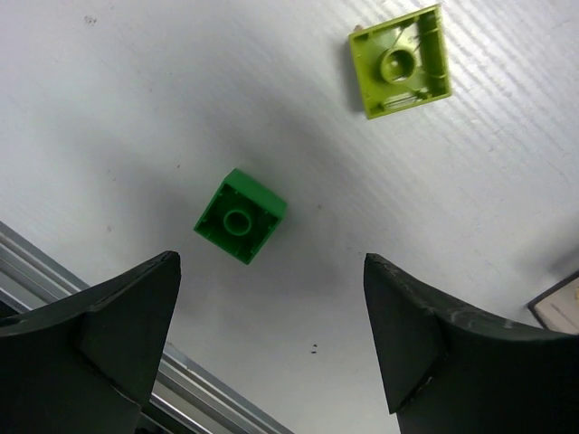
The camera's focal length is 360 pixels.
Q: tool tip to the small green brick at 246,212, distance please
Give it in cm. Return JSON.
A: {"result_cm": 2.8}
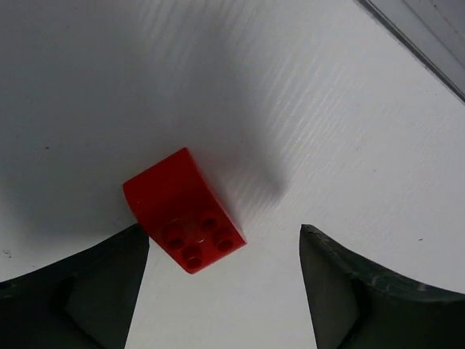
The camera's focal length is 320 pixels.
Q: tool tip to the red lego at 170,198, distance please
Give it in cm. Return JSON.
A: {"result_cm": 3.4}
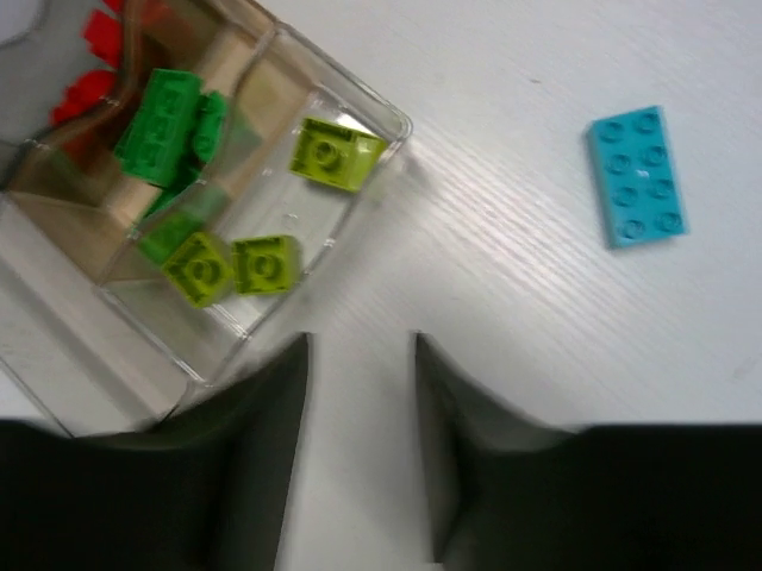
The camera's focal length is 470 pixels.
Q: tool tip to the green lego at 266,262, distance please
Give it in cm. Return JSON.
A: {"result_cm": 13.4}
